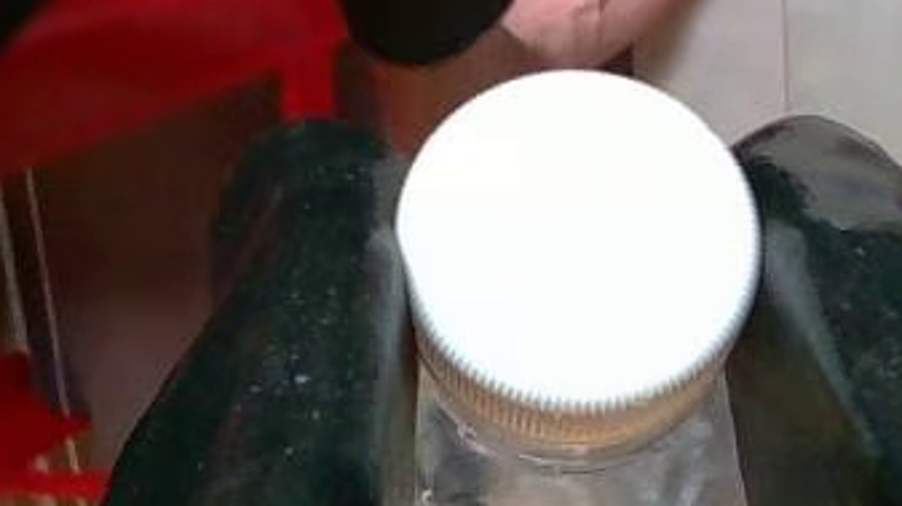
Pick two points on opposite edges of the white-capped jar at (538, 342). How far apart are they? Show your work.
Real size: about 2.2 cm
Edge pixels: (418, 342), (729, 342)
Apparent size = 729 - 418 = 311 px
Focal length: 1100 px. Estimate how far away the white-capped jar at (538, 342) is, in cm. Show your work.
Depth = focal length * real size / apparent size = 1100 * 2.2 / 311 = 7.8 cm
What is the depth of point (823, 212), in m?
0.077
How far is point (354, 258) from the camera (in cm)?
7.3
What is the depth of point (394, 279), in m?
0.075
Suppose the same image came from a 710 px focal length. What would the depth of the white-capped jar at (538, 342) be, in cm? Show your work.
Depth = focal length * real size / apparent size = 710 * 2.2 / 311 = 5.0 cm
